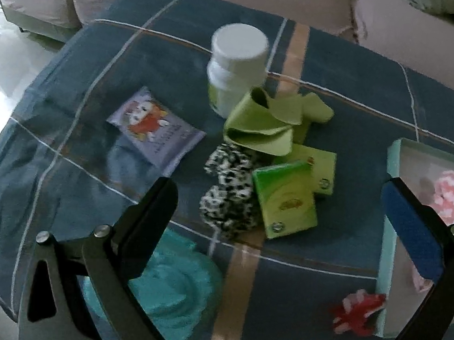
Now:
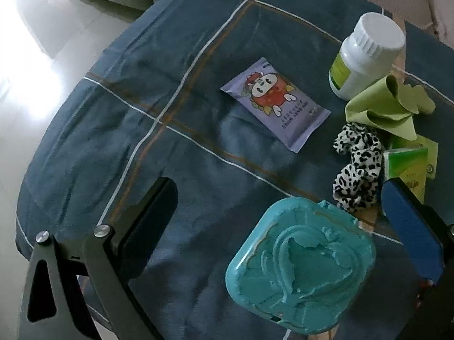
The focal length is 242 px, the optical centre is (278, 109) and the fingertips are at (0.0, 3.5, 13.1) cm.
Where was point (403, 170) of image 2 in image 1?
[275, 189]
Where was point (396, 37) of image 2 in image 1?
[255, 46]
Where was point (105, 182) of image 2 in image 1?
[22, 209]
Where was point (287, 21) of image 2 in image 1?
[173, 46]
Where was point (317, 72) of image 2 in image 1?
[196, 93]
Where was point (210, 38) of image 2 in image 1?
[101, 72]
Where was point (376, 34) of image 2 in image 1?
[228, 46]
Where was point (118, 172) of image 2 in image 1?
[30, 200]
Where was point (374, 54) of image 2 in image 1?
[229, 68]
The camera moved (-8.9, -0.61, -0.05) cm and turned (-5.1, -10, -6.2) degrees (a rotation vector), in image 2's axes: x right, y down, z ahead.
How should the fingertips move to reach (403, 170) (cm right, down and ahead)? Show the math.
Same point in image 1: (275, 189)
Lens distortion: too large to triangulate
Depth ≈ 19.7 cm
Right of the camera ≈ 11.5 cm
Down from the camera ≈ 5.6 cm
From the fingertips = (right, down, depth) - fingertips = (11.5, 5.6, 19.7) - (0.0, 3.5, 13.1) = (11.5, 2.1, 6.6) cm
Between the fingers? no
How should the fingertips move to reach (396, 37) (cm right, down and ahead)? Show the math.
Same point in image 1: (255, 46)
Lens distortion: too large to triangulate
Depth ≈ 20.0 cm
Right of the camera ≈ 11.1 cm
Down from the camera ≈ -6.7 cm
From the fingertips = (right, down, depth) - fingertips = (11.1, -6.7, 20.0) - (0.0, 3.5, 13.1) = (11.1, -10.2, 6.9) cm
Between the fingers? no
